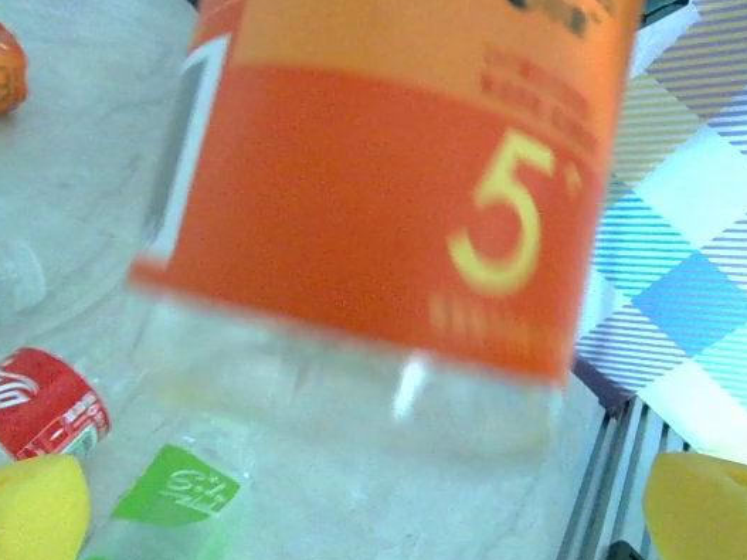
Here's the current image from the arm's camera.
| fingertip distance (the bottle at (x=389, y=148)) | 0.062 m. |
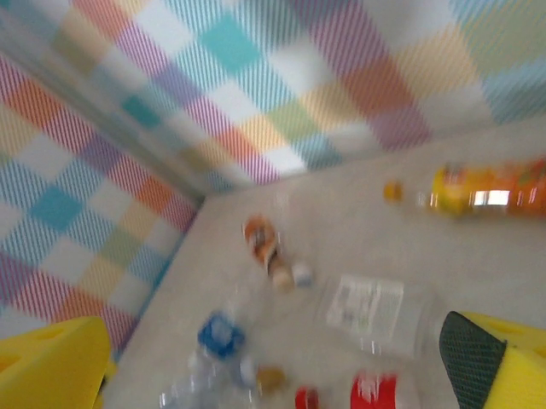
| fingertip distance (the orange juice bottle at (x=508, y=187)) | 0.370 m. |
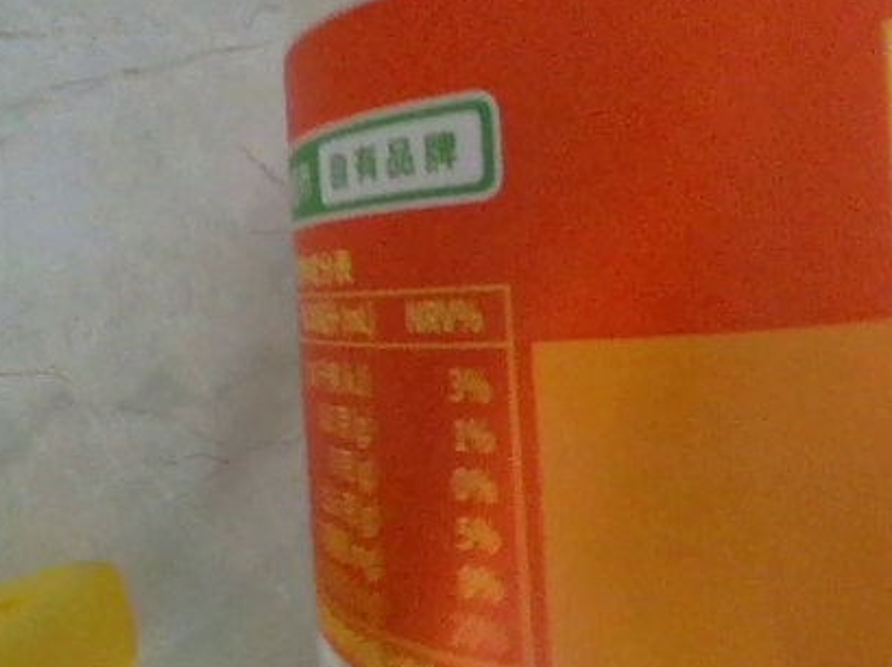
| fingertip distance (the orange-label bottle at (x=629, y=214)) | 0.057 m. |
